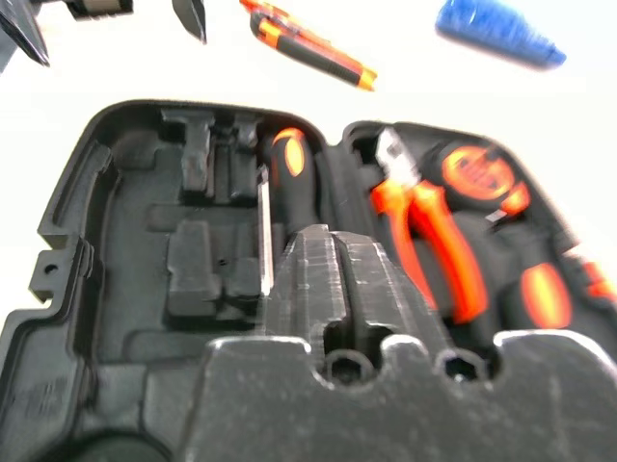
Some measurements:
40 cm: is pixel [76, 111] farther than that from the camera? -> no
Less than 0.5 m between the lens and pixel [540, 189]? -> yes
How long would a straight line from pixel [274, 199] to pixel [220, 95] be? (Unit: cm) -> 12.9 cm
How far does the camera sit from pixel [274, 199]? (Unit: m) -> 0.217 m
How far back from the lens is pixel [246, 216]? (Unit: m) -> 0.222 m
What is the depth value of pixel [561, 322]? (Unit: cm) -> 19.6 cm
